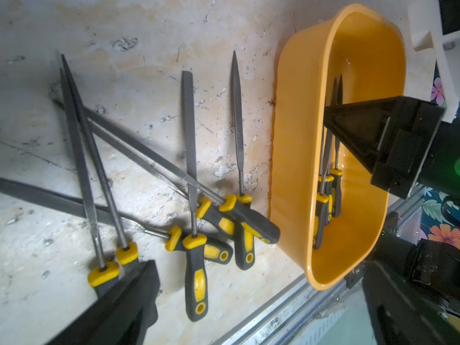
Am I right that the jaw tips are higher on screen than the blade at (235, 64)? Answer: No.
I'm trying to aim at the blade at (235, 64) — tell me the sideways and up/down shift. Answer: The offset is 2.5 cm left and 5.4 cm up.
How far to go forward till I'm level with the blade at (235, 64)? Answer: Approx. 14.1 cm.
